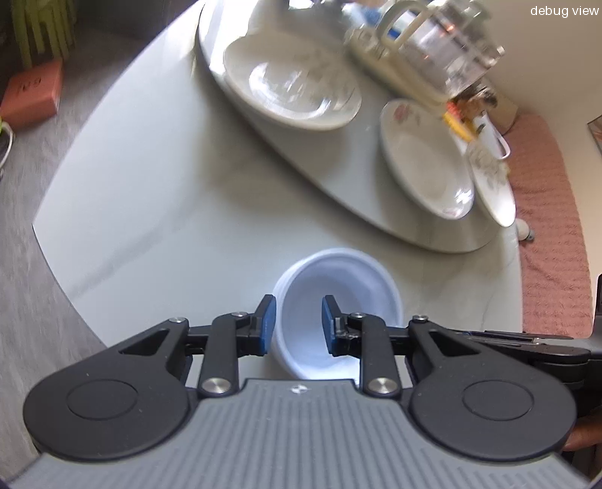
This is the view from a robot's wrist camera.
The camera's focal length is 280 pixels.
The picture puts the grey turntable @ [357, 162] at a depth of 338 mm.
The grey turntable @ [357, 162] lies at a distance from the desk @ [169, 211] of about 224 mm.
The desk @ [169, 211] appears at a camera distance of 241 mm.
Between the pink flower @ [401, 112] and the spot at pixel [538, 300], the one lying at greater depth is the spot at pixel [538, 300].
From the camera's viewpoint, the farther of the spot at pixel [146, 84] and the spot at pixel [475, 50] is the spot at pixel [475, 50].
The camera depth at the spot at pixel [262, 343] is 102 mm.
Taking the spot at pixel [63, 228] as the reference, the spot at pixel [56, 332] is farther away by 485 mm.
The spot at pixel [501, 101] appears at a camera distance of 1366 mm.
